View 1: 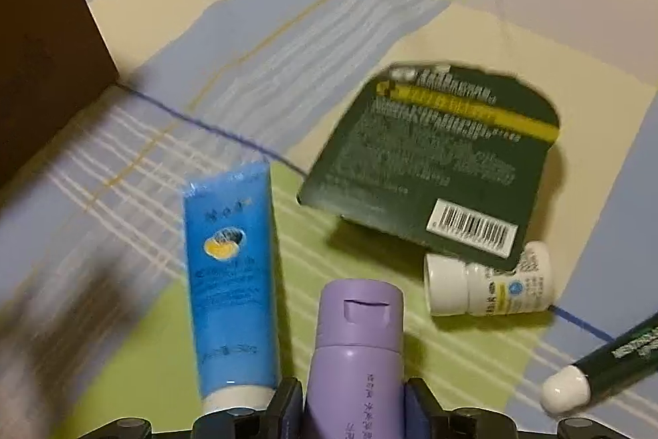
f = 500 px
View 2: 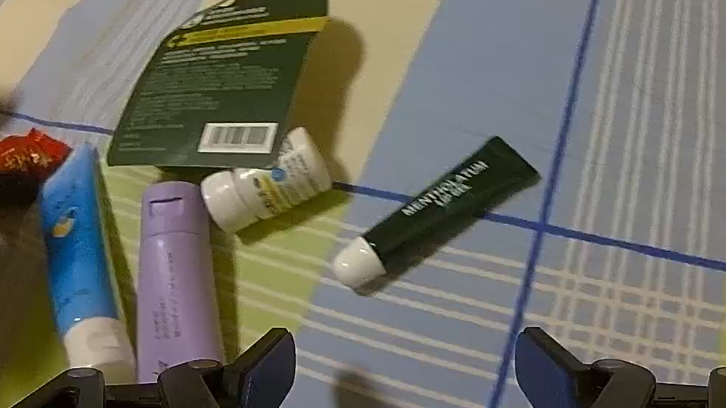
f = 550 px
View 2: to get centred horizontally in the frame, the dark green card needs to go right.
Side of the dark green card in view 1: right.
